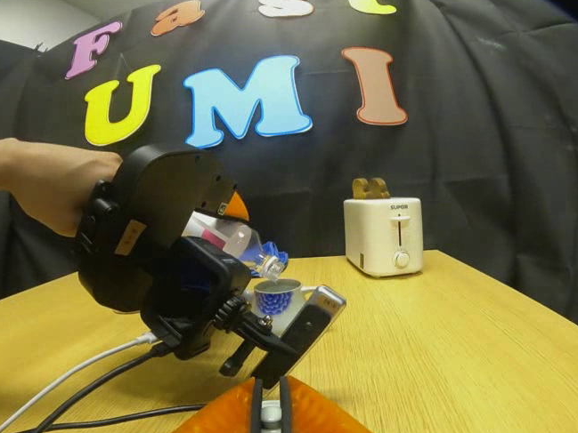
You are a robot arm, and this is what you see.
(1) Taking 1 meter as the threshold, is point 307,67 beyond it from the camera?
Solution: no
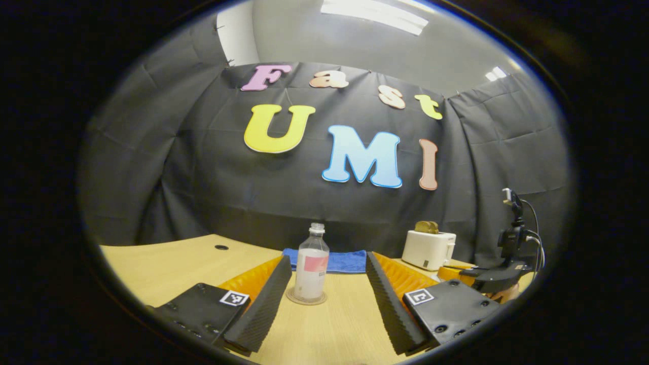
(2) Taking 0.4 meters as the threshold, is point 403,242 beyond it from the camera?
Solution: yes
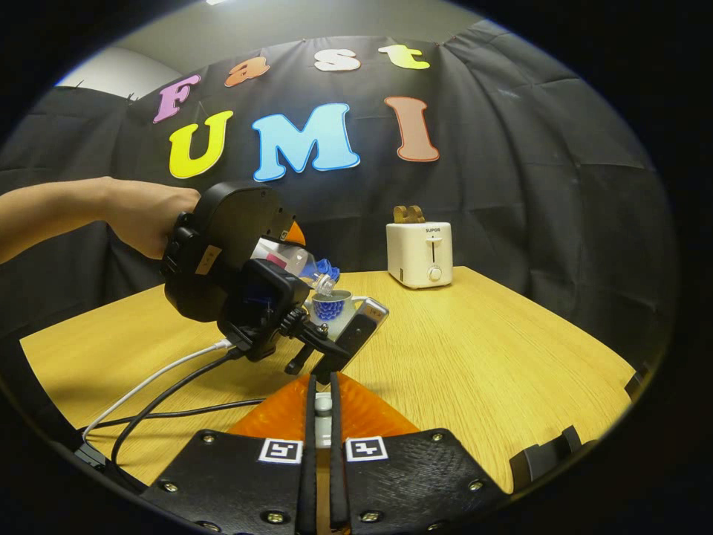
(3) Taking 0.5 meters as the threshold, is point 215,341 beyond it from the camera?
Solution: no
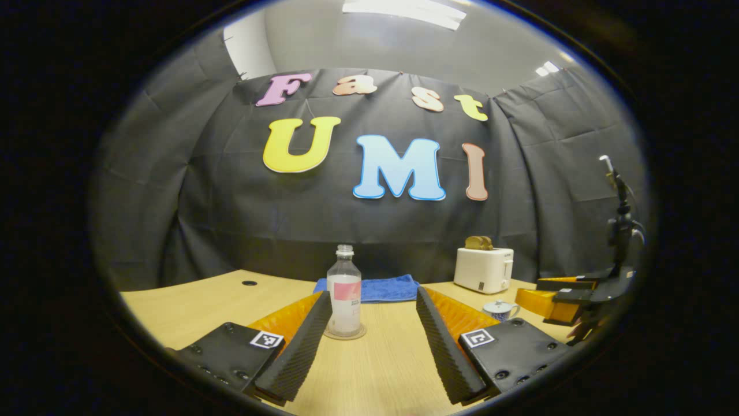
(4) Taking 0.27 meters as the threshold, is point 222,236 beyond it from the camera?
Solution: yes
